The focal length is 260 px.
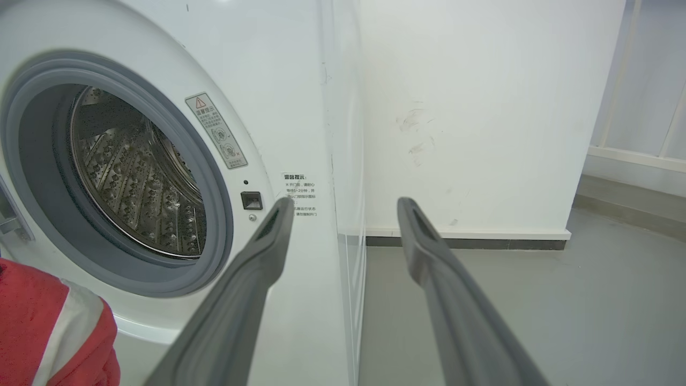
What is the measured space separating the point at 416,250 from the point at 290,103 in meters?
0.191

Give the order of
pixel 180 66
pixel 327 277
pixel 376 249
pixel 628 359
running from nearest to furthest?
1. pixel 180 66
2. pixel 327 277
3. pixel 628 359
4. pixel 376 249

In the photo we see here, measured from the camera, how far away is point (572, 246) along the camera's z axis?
3.002ft

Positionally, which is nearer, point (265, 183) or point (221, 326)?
point (221, 326)

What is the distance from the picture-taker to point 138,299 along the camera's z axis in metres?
0.417

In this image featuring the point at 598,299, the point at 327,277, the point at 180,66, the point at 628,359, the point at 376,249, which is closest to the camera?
the point at 180,66

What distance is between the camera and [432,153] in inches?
33.54

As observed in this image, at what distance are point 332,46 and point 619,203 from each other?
141.5 cm

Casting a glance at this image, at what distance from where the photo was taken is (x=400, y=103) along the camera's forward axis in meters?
0.812

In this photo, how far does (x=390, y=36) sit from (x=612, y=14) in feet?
1.862

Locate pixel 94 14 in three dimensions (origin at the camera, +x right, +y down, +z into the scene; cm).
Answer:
(-24.0, -17.0, 24.0)

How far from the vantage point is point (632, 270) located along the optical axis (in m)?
0.778

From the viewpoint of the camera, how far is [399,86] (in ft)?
2.603

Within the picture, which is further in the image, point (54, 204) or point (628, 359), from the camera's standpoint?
point (628, 359)

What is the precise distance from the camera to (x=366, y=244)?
1033 mm

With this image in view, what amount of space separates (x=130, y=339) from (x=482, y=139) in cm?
96.6

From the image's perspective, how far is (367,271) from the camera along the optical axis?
90.2cm

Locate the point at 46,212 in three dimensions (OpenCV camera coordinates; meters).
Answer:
(-0.450, 0.034, 0.378)

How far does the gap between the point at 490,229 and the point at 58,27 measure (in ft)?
3.567

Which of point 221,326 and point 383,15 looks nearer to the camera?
point 221,326

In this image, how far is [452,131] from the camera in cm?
81.3

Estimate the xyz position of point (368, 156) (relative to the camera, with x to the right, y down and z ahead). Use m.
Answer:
(0.089, -0.114, 0.876)

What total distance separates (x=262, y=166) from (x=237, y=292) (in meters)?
0.228
